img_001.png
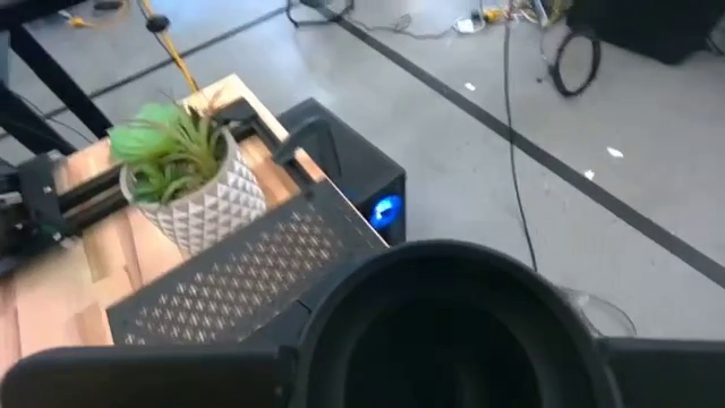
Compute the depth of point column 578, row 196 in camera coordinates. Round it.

1.5 m

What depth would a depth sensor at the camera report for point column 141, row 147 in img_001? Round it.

0.4 m

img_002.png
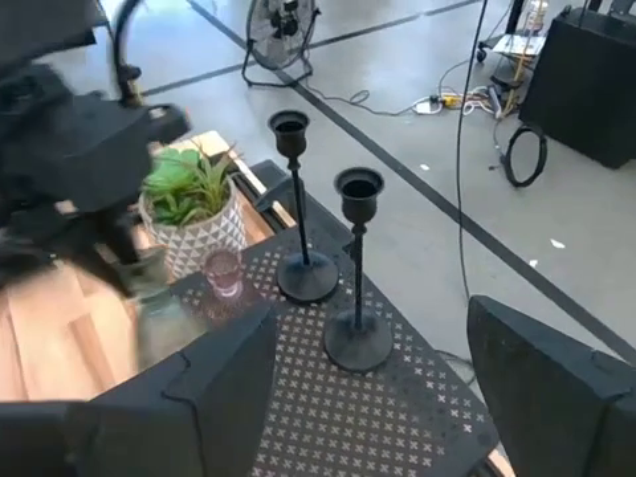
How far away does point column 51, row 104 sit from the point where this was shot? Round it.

0.2 m

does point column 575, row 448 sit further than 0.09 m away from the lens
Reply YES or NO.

NO

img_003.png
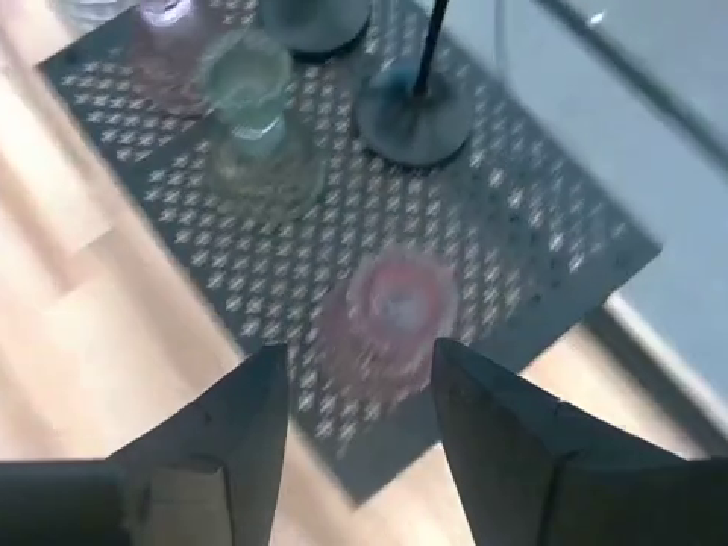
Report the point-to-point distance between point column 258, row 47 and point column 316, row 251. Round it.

0.1 m

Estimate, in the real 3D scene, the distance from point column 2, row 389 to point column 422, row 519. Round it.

0.3 m

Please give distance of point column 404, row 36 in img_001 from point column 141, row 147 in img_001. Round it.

2.2 m

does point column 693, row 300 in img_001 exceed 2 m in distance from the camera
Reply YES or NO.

NO

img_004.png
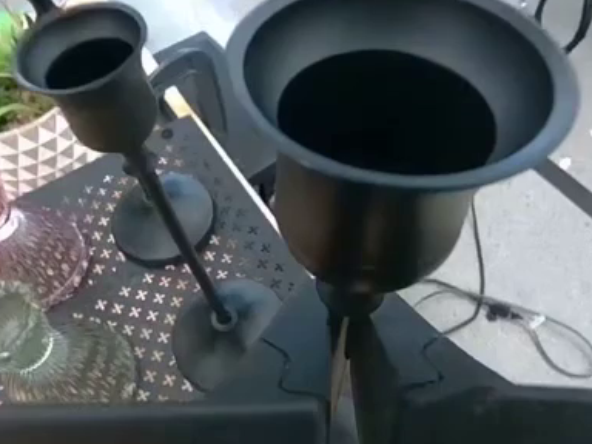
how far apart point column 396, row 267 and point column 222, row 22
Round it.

2.1 m

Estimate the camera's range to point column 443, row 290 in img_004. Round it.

1.4 m

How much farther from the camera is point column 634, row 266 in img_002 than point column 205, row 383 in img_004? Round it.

1.5 m

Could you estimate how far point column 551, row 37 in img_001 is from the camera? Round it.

2.1 m

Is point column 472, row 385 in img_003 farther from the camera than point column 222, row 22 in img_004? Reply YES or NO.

NO

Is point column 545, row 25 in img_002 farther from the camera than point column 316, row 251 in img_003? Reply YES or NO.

YES

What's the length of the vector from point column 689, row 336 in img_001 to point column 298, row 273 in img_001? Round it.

1.4 m

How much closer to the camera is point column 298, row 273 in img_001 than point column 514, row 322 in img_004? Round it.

1.0 m

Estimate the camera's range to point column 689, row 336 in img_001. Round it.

1.1 m

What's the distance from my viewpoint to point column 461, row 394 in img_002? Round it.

0.4 m

